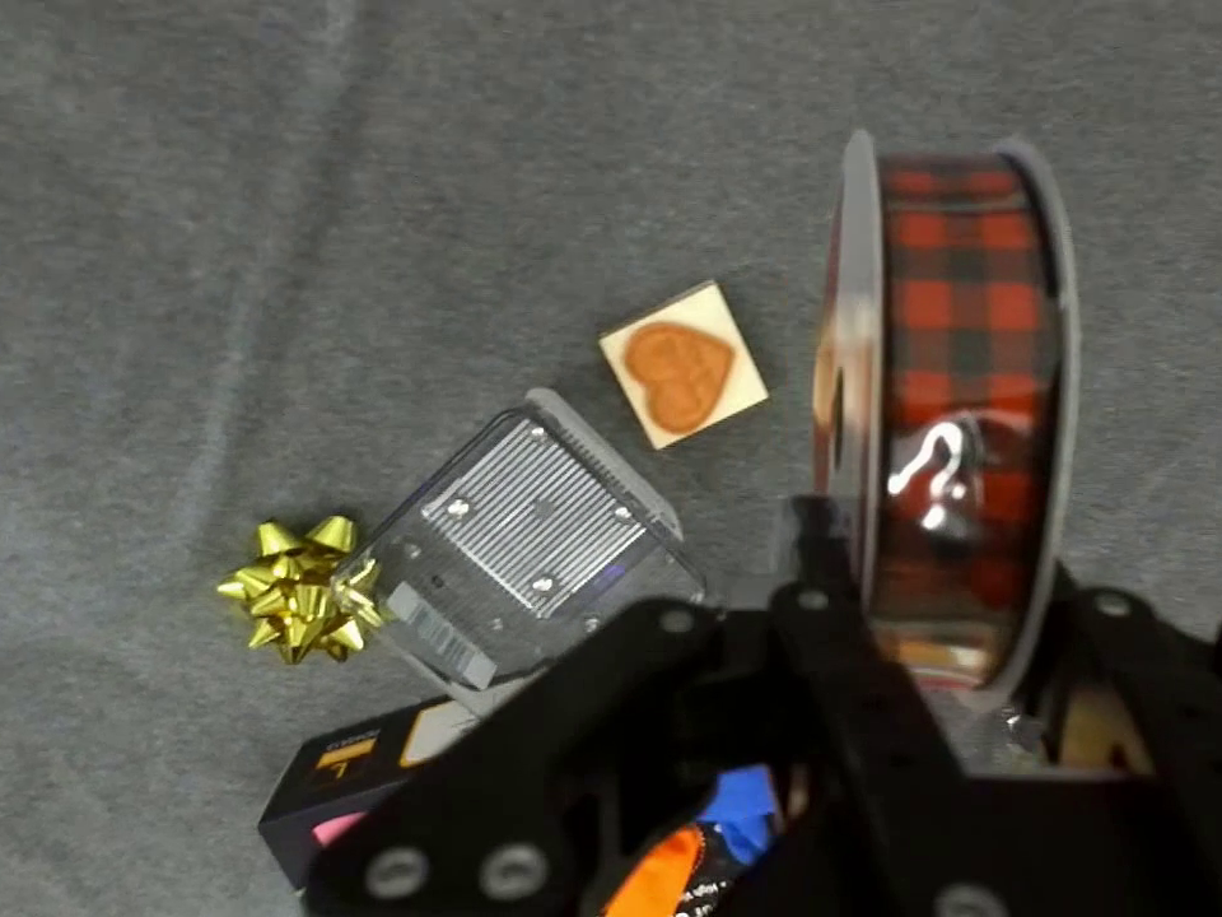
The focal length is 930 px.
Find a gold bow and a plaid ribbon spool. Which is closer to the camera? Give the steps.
Gold bow: at (280, 590), depth ≈ 38.3 cm
Plaid ribbon spool: at (942, 447), depth ≈ 13.0 cm
Comparison: 13.0 < 38.3
Closer: plaid ribbon spool
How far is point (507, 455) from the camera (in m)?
0.386
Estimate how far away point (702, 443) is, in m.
0.402
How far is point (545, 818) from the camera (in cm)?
8.7
